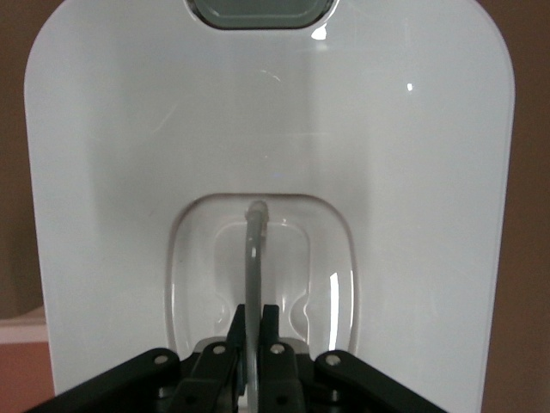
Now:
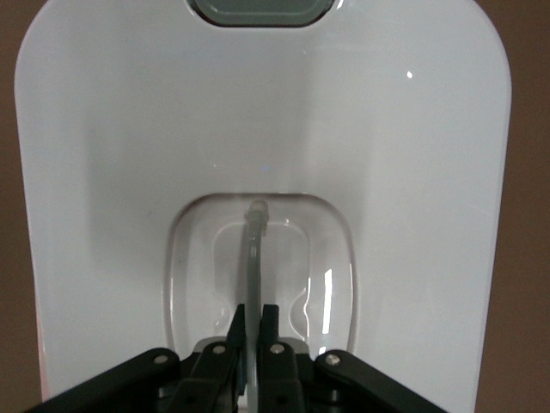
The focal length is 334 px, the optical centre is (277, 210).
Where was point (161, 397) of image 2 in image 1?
on the gripper
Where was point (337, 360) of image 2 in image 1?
on the gripper
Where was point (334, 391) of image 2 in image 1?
on the gripper
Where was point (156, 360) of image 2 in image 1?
on the gripper
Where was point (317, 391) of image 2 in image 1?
on the gripper
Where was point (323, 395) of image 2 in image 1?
on the gripper
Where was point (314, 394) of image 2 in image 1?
on the gripper
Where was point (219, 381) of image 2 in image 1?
on the gripper
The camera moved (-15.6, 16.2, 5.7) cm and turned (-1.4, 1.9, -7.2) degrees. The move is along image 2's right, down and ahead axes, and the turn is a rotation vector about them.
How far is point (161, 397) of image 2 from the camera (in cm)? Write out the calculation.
Match in image 1: it moves with the camera, so can't triangulate
Depth by eye ≈ 10.7 cm
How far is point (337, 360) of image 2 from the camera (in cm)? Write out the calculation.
Match in image 1: it moves with the camera, so can't triangulate
Depth by eye ≈ 10.9 cm
